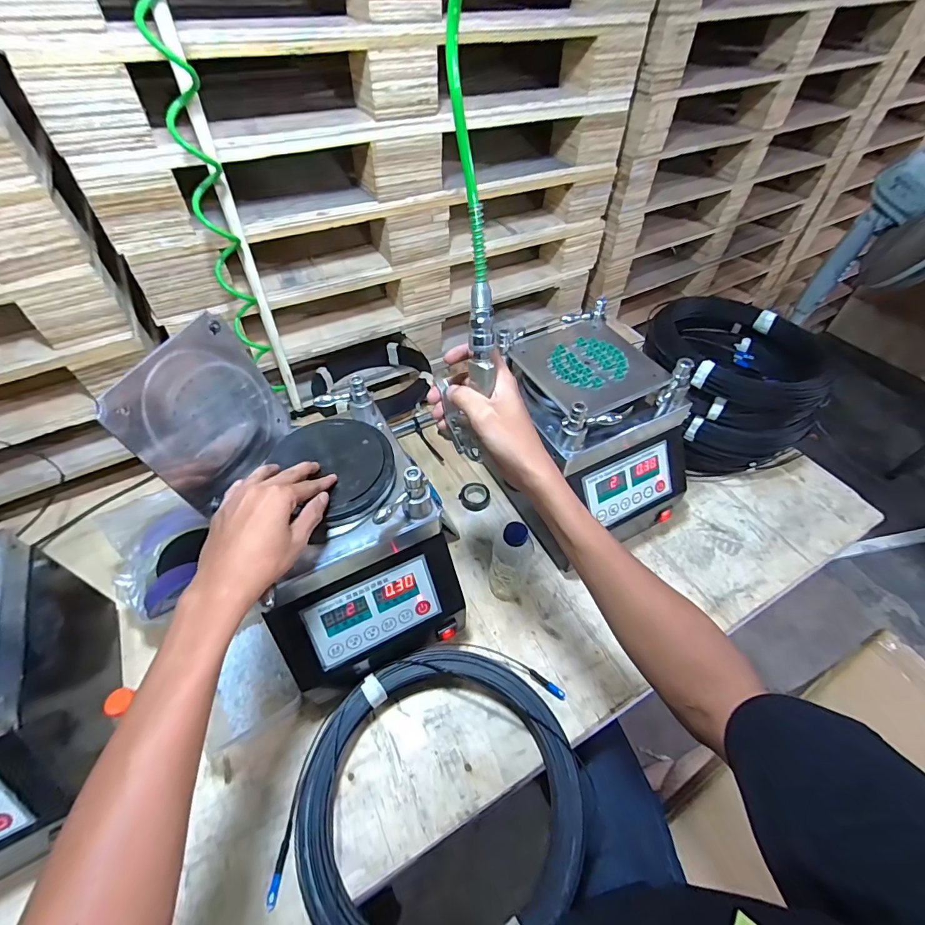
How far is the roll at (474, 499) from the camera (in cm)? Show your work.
Endpoints: (457, 496), (490, 496)
Actual span: about 6.0 cm
Apparent span = 490 - 457 = 33 px
Focal length: about 440 px
Distance = focal length * actual span / apparent span = 440 * 6.0 / 33 = 80.0 cm
